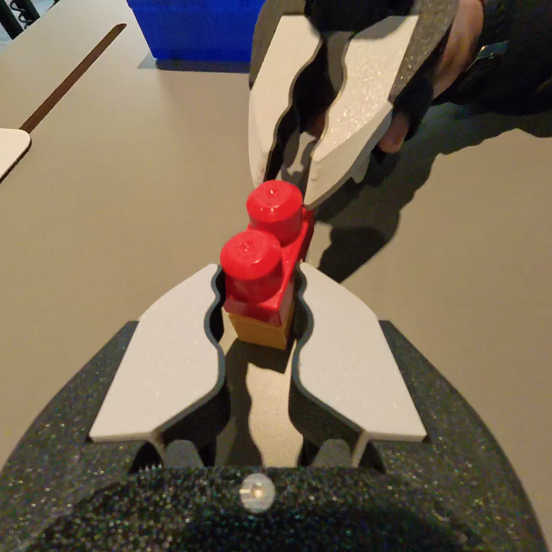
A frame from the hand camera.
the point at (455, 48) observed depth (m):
0.20
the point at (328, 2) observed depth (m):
0.16
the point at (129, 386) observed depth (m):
0.07
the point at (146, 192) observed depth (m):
0.26
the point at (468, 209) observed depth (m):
0.23
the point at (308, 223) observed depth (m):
0.16
